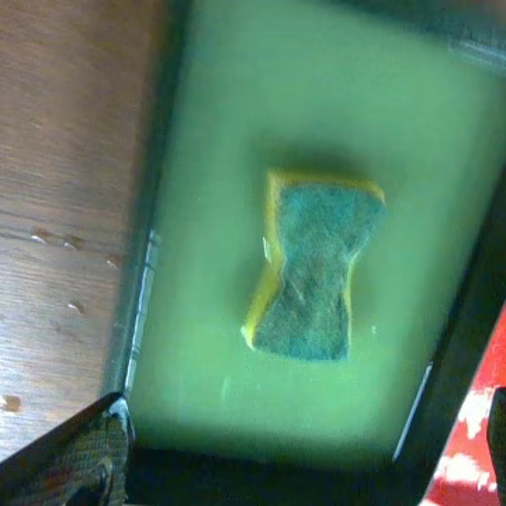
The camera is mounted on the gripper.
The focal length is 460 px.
If the gripper moves 58 mm in the direction it points, is it still short of the yellow-and-green sponge located at column 312, row 267, or not? Return a boolean.

true

